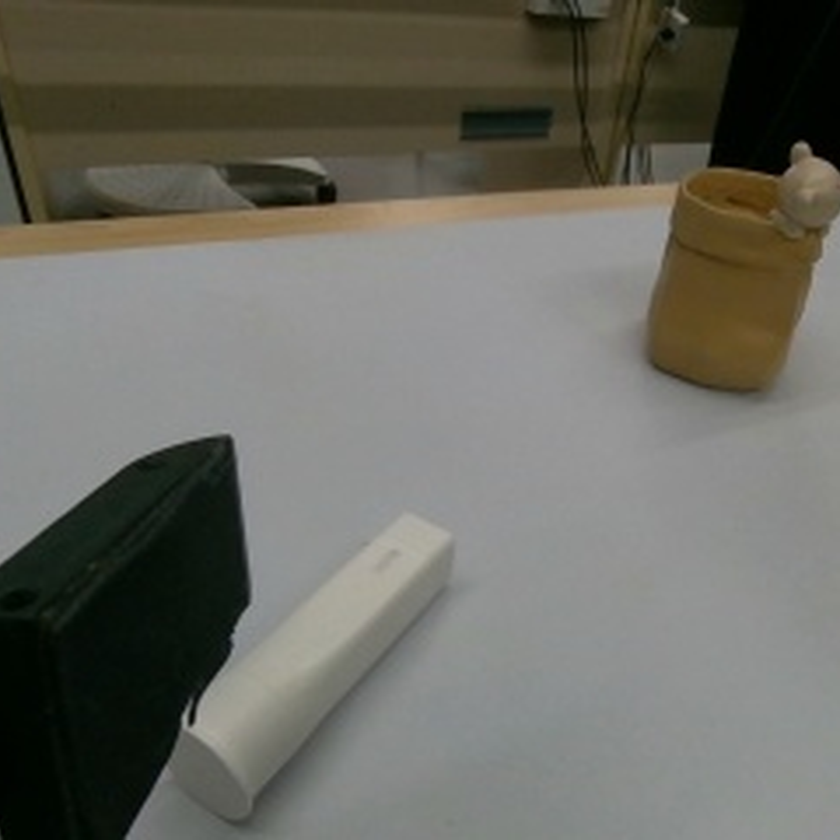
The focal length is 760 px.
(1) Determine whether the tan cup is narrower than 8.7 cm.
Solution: yep
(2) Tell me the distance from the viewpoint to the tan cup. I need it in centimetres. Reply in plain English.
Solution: Looks like 32.0 cm.
